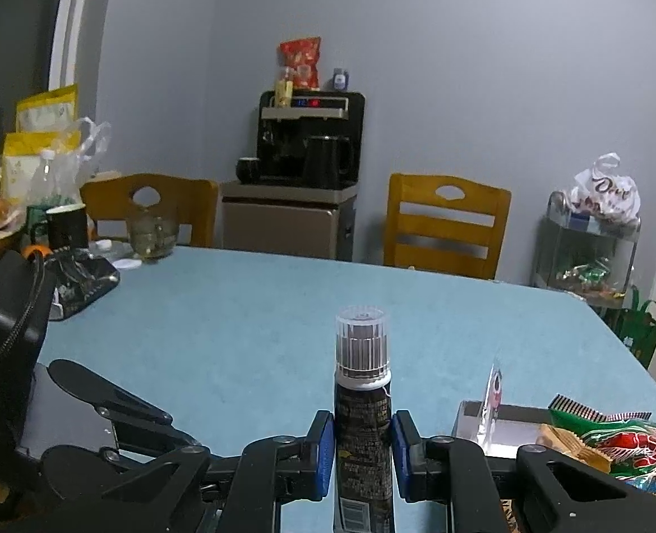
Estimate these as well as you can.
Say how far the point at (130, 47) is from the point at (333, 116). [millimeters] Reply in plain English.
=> They're about 737 mm apart.
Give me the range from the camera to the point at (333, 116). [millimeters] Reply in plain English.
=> Close to 1368 mm.
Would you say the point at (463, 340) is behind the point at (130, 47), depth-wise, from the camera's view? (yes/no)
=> No
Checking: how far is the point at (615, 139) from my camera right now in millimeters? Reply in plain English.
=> 1231 mm from the camera.
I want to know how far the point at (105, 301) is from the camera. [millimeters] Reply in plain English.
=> 552 mm, roughly.
